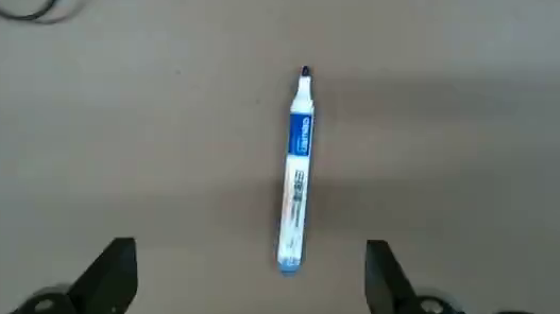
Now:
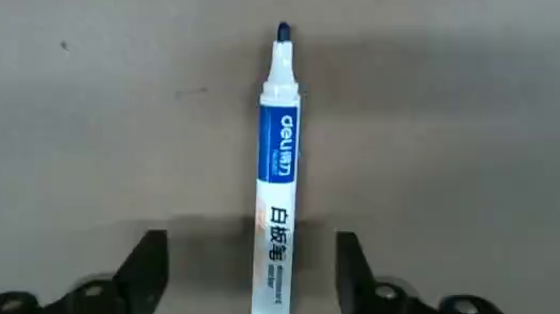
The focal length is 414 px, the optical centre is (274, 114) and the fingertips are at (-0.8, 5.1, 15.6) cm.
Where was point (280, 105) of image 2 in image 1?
[301, 112]
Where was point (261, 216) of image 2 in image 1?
[288, 176]
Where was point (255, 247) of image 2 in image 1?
[282, 195]
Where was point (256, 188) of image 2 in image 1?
[286, 160]
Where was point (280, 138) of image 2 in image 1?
[301, 131]
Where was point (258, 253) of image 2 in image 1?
[284, 198]
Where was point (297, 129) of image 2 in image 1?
[311, 126]
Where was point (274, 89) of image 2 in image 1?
[298, 103]
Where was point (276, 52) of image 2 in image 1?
[301, 82]
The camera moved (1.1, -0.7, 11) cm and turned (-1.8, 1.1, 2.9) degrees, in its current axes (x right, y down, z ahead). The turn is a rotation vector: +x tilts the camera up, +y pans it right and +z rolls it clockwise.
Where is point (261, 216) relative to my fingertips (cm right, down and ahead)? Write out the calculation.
In image 1: (288, 176)
Lens distortion: small
With the camera's turn undone = (288, 176) rotated by (1.8, -1.1, -2.9) degrees = (283, 162)
Parallax in y = 162 - 216 = -54 px
Pixels from centre = 162 - 114 = 48 px
Depth = (focal length * move down - pixels from centre * move ahead) / parallax = (414 * (-0.7) - 48 * 11) / (-54) = (-289.8 - 528) / (-54) = -817.8 / (-54) = 15.1 cm
Right of the camera = (x - centre x) * depth / focal length = (261 - 274) * 15.1 / 414 = -0.5 cm
Down from the camera = (y - centre y) * depth / focal length = (216 - 114) * 15.1 / 414 = 3.7 cm
Offset = (right, down, depth) - fingertips = (-0.5, 3.7, 15.1) - (-0.8, 5.1, 15.6) = (0.3, -1.4, -0.5) cm
Between the fingers? maybe
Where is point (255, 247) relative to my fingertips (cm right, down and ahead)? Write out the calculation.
In image 1: (282, 195)
Lens distortion: small
With the camera's turn undone = (282, 195) rotated by (1.8, -1.1, -2.9) degrees = (278, 181)
Parallax in y = 181 - 247 = -66 px
Pixels from centre = 181 - 114 = 67 px
Depth = (focal length * move down - pixels from centre * move ahead) / parallax = (414 * (-0.7) - 67 * 11) / (-66) = (-289.8 - 737) / (-66) = -1026.8 / (-66) = 15.6 cm
Right of the camera = (x - centre x) * depth / focal length = (255 - 274) * 15.6 / 414 = -0.7 cm
Down from the camera = (y - centre y) * depth / focal length = (247 - 114) * 15.6 / 414 = 5.0 cm
Offset = (right, down, depth) - fingertips = (-0.7, 5.0, 15.6) - (-0.8, 5.1, 15.6) = (0.1, -0.1, 0.0) cm
Between the fingers? yes
